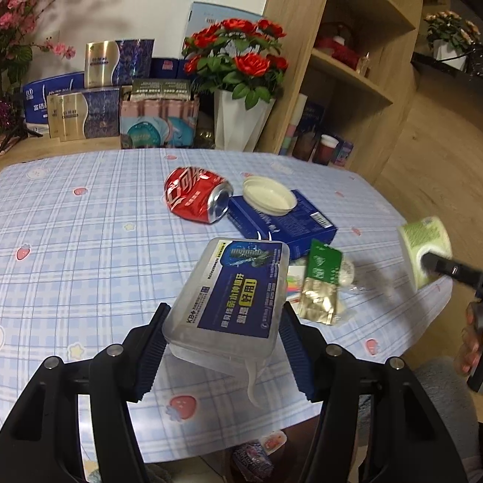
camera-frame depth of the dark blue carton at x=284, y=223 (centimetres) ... 32.8
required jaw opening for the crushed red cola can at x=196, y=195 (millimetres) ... 107
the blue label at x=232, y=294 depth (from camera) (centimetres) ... 11.0
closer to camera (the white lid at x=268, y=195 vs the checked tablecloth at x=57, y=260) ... checked tablecloth
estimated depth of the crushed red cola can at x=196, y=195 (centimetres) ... 34.5
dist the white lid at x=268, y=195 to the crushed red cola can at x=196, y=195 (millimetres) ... 120
